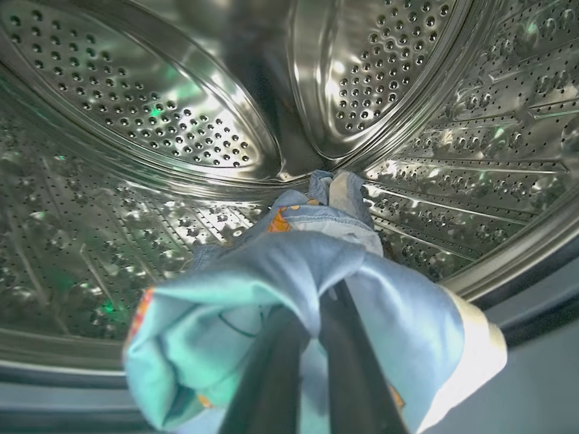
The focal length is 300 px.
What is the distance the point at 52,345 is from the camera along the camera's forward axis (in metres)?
0.20

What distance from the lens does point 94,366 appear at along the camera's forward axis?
0.20 meters

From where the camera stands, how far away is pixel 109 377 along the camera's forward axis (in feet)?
0.65

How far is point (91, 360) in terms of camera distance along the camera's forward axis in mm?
200

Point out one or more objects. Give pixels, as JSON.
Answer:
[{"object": "clothes", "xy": [225, 301]}, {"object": "steel drum", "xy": [118, 90]}]

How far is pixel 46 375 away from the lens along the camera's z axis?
0.18 metres

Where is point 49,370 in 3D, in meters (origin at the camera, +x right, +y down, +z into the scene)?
(-0.142, 0.091, 0.184)

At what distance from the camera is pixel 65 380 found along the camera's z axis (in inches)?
7.28

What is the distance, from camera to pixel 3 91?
0.29 meters

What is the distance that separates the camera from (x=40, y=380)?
178 mm
